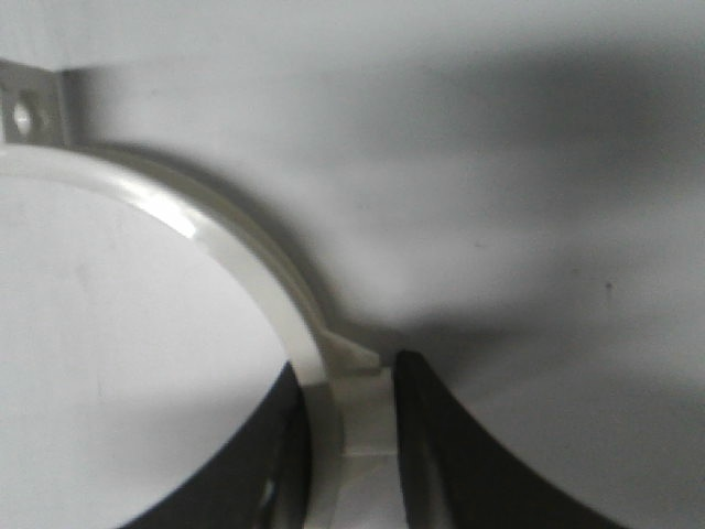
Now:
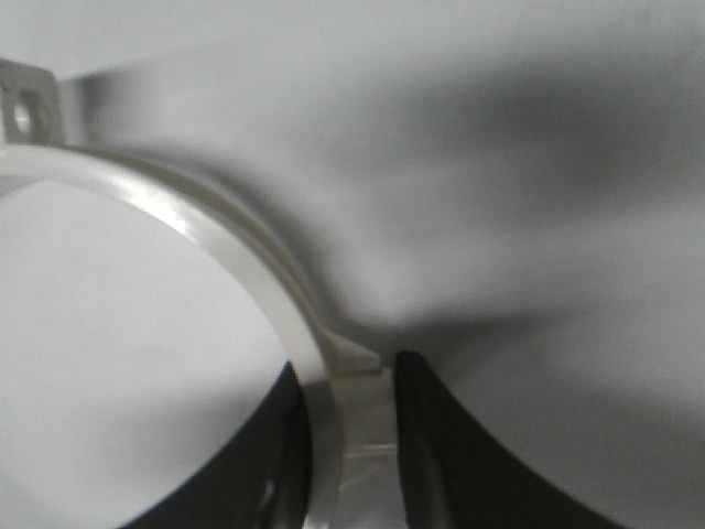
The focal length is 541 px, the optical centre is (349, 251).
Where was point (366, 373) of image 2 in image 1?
moved
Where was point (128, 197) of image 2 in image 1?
moved
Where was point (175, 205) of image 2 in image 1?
moved
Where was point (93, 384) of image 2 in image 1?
out of view
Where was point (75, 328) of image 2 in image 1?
out of view
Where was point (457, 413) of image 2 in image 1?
on the gripper
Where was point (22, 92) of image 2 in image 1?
moved
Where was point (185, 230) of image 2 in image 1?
moved
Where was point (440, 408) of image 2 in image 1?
on the gripper
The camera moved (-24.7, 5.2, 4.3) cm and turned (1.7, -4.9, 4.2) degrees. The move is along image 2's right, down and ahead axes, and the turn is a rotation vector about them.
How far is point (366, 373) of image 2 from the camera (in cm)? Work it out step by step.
In image 1: it moved, so can't triangulate
Depth ~ 11.2 cm
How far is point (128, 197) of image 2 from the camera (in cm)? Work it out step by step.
In image 1: it moved, so can't triangulate
Depth ~ 10.2 cm
